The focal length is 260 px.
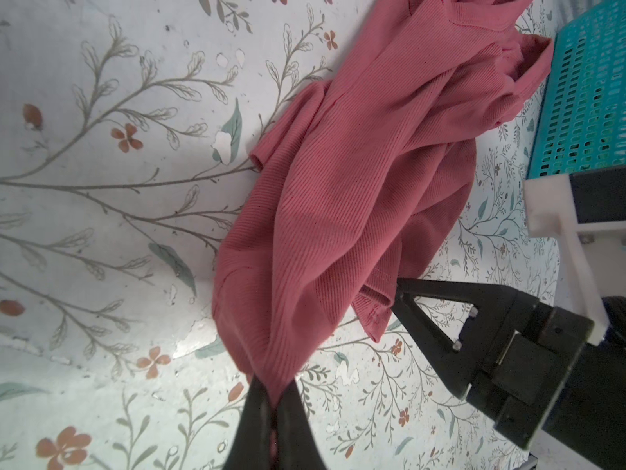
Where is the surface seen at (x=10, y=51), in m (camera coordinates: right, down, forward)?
(-0.114, -0.065, 0.083)

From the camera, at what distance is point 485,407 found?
0.160 m

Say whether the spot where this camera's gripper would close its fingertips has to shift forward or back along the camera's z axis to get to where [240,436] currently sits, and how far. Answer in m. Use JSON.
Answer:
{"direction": "back", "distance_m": 0.031}

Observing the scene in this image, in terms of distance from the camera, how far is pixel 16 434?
0.091m

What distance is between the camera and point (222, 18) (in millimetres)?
132

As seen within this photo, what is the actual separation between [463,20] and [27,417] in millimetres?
354

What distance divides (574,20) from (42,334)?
0.713 metres

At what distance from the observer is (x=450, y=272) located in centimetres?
31.0

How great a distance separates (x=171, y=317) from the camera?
0.127 meters

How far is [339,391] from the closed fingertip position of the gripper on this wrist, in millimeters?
138

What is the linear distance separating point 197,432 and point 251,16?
22.0cm

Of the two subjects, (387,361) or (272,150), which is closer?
(272,150)

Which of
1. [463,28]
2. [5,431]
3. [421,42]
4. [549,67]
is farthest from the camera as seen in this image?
[549,67]

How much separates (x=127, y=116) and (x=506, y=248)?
0.464m

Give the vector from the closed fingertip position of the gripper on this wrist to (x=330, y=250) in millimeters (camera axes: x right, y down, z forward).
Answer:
(22, -43, 42)

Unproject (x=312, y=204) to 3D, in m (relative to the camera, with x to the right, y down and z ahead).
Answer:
(-0.002, -0.016, 0.143)

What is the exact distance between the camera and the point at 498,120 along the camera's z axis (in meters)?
0.259

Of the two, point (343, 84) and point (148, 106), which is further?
point (343, 84)

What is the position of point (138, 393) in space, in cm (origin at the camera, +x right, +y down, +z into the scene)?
(-8.6, 7.3, 11.9)

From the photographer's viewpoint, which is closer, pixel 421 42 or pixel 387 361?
pixel 421 42

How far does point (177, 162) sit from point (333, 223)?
0.278 feet

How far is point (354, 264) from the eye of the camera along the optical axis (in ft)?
0.524

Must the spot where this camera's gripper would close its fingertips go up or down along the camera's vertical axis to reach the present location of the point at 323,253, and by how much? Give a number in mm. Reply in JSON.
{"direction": "up", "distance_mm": 42}

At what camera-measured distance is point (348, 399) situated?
0.715ft

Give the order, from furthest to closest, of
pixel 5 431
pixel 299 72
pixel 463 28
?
pixel 463 28 > pixel 299 72 > pixel 5 431

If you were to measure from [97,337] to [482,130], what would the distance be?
0.304m

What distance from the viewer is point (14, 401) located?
3.55 inches
